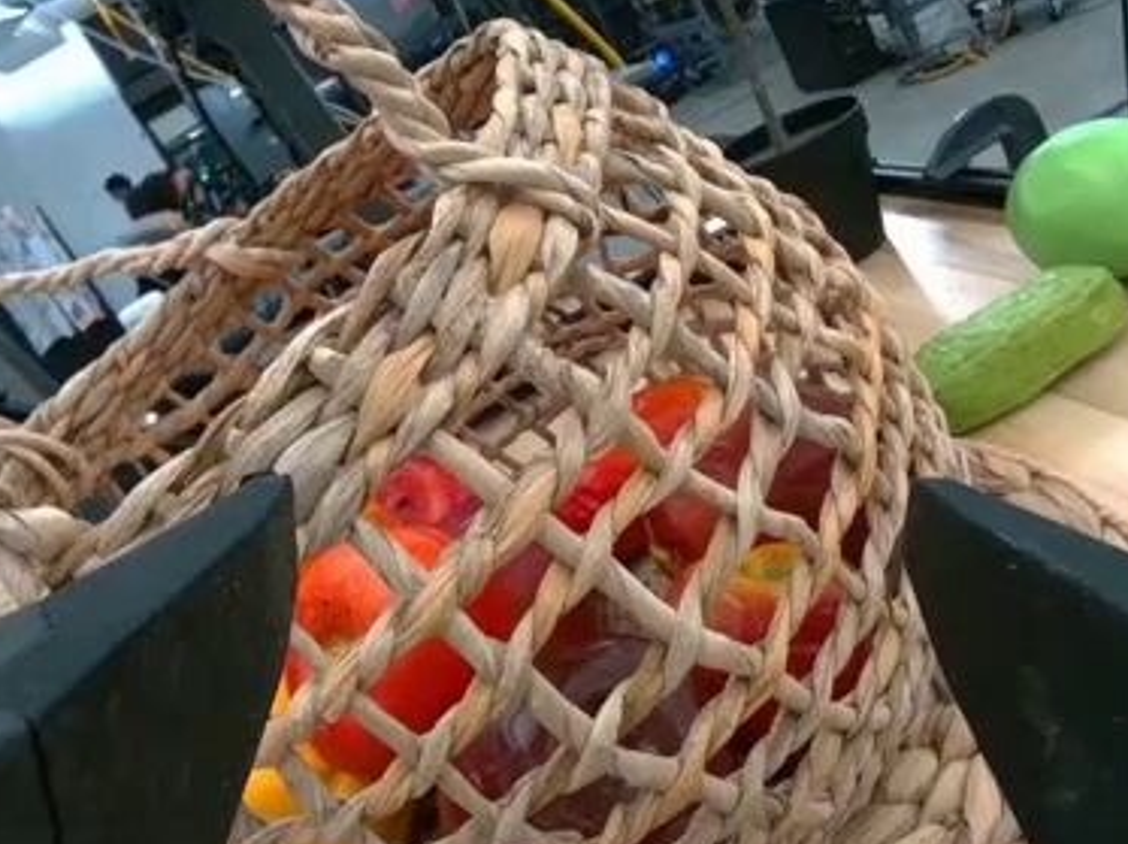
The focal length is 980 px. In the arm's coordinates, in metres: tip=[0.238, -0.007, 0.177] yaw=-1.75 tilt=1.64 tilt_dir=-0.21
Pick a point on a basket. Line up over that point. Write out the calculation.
Basket: at (521, 258)
Going straight down, the gripper lands: below the image
Error right in the image ≈ -0.005 m
Error up in the image ≈ 0.090 m
Image right, in the arm's axes = (cos(yaw), sin(yaw)) = (cos(-1.75), sin(-1.75)) = (-0.178, -0.984)
Image up, in the arm's axes = (-sin(yaw), cos(yaw)) = (0.984, -0.178)
Move = error right × image right + error up × image up = -0.005 × (-0.178, -0.984) + 0.090 × (0.984, -0.178) = (0.089, -0.011) m
New position = tip + move = (0.238, -0.007) + (0.089, -0.011) = (0.327, -0.018) m
Length of the move = √(0.089² + (-0.011)²) = 0.090 m
Lined up before moving (within 0.02 m)? 0.090 ≥ 0.02, so no
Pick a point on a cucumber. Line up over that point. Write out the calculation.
Cucumber: at (1047, 325)
Going straight down, the gripper lands: below the image
Error right in the image ≈ 0.169 m
Error up in the image ≈ 0.325 m
Image right, in the arm's axes = (cos(yaw), sin(yaw)) = (cos(-1.75), sin(-1.75)) = (-0.178, -0.984)
Image up, in the arm's axes = (-sin(yaw), cos(yaw)) = (0.984, -0.178)
Move = error right × image right + error up × image up = 0.169 × (-0.178, -0.984) + 0.325 × (0.984, -0.178) = (0.290, -0.224) m
New position = tip + move = (0.238, -0.007) + (0.290, -0.224) = (0.528, -0.231) m
Length of the move = √(0.290² + (-0.224)²) = 0.366 m
Lined up before moving (within 0.02 m)? 0.366 ≥ 0.02, so no
